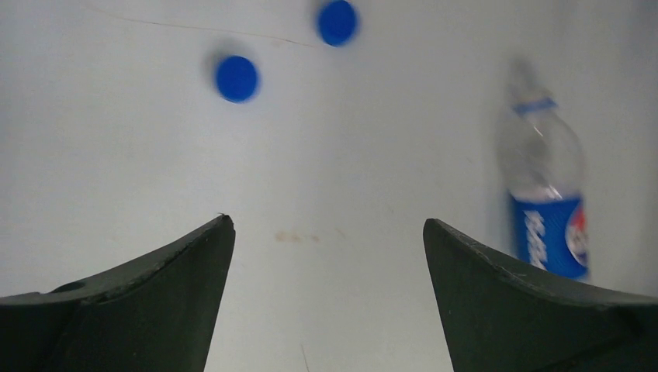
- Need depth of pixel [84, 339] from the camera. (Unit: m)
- 0.062 m
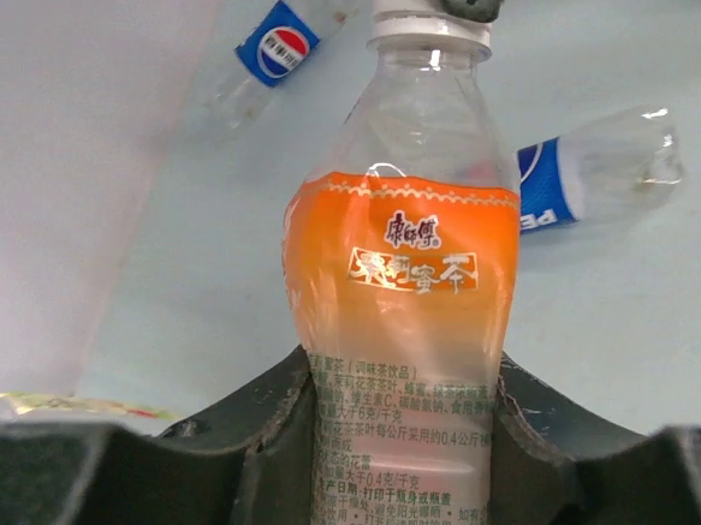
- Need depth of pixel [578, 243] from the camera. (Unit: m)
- 0.337 m
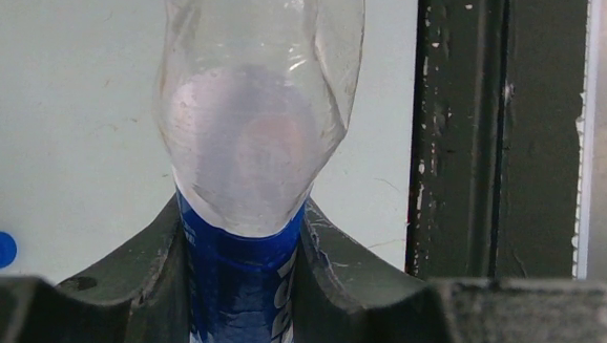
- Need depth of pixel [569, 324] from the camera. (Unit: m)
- 0.034 m
